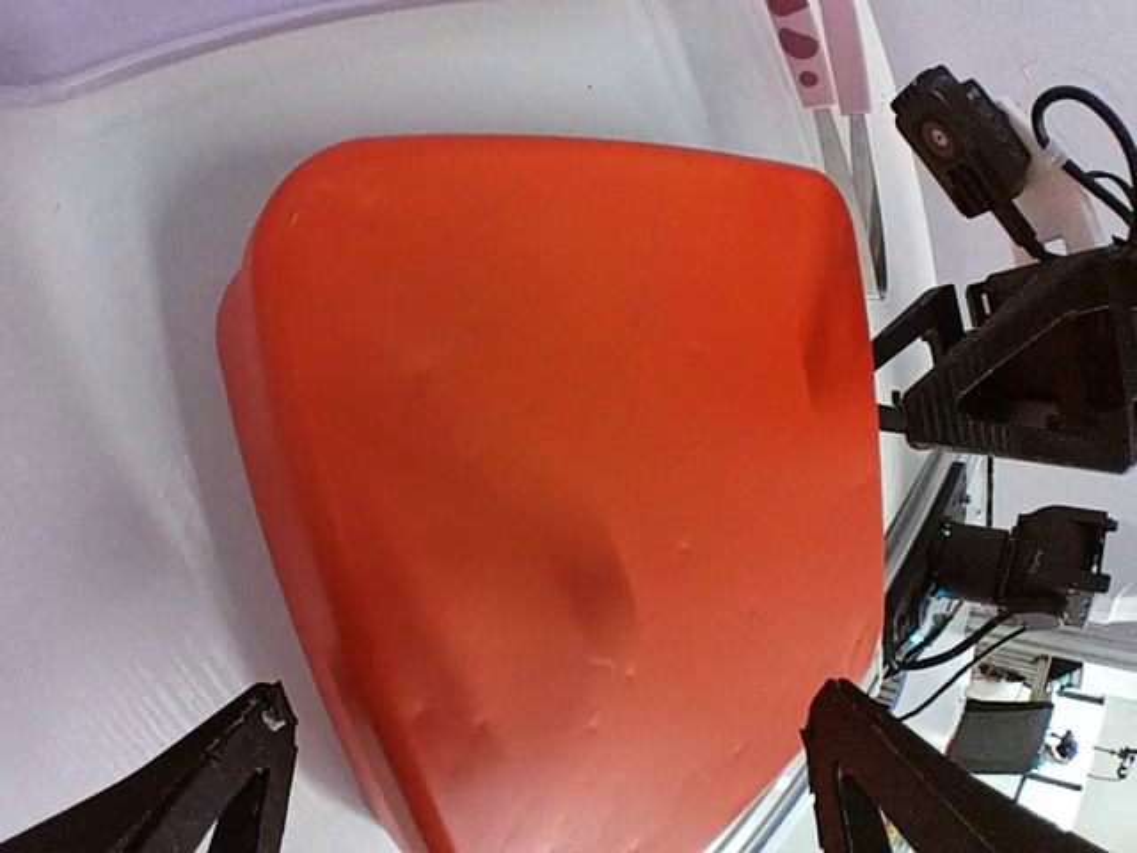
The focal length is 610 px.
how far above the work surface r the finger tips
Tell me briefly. The tips are 75 mm up.
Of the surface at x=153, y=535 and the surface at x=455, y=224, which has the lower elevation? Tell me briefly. It's the surface at x=153, y=535.
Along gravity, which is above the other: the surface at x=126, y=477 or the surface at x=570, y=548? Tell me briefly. It's the surface at x=570, y=548.
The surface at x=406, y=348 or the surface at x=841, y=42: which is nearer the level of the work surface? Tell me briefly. It's the surface at x=841, y=42.
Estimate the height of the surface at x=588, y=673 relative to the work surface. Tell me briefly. Its height is 62 mm.
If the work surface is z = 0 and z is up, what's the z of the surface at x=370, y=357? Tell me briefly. It's 55 mm up.
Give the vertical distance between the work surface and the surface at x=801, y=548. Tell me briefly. It's 65 mm up.
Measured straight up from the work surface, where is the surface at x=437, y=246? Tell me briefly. It's 54 mm up.
